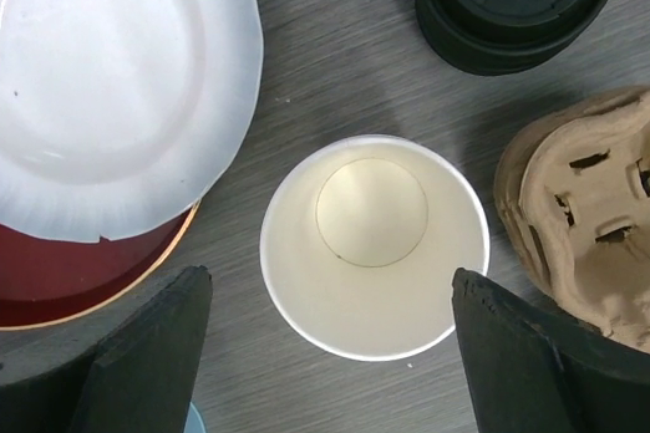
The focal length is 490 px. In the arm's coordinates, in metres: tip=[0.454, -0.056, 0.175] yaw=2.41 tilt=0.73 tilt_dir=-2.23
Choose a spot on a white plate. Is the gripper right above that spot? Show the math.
White plate: pixel (103, 32)
Where the gripper would land: (348, 213)
Gap right in the picture ≈ -0.141 m
Gap up in the picture ≈ 0.103 m
Picture right, in the arm's axes = (cos(yaw), sin(yaw)) = (cos(2.41), sin(2.41)) = (-0.744, 0.668)
Picture up, in the arm's axes = (-sin(yaw), cos(yaw)) = (-0.668, -0.744)
Move = gap right * picture right + gap up * picture up = -0.141 * (-0.744, 0.668) + 0.103 * (-0.668, -0.744) = (0.036, -0.171) m
Target = tip + move = (0.454, -0.056) + (0.036, -0.171) = (0.490, -0.227) m
Length of the move = sqrt(0.036^2 + (-0.171)^2) = 0.175 m
Lined up (within 0.02 m)? 0.175 >= 0.02, so no
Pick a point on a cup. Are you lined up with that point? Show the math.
Cup: pixel (371, 224)
Where the gripper would land: (348, 213)
Gap right in the picture ≈ 0.013 m
Gap up in the picture ≈ -0.006 m
Picture right, in the arm's axes = (cos(yaw), sin(yaw)) = (cos(2.41), sin(2.41)) = (-0.744, 0.668)
Picture up, in the arm's axes = (-sin(yaw), cos(yaw)) = (-0.668, -0.744)
Move = gap right * picture right + gap up * picture up = 0.013 * (-0.744, 0.668) + (-0.006) * (-0.668, -0.744) = (-0.006, 0.013) m
Target = tip + move = (0.454, -0.056) + (-0.006, 0.013) = (0.448, -0.043) m
Length of the move = sqrt((-0.006)^2 + 0.013^2) = 0.014 m
Lined up (within 0.02 m)? 0.014 < 0.02, so yes
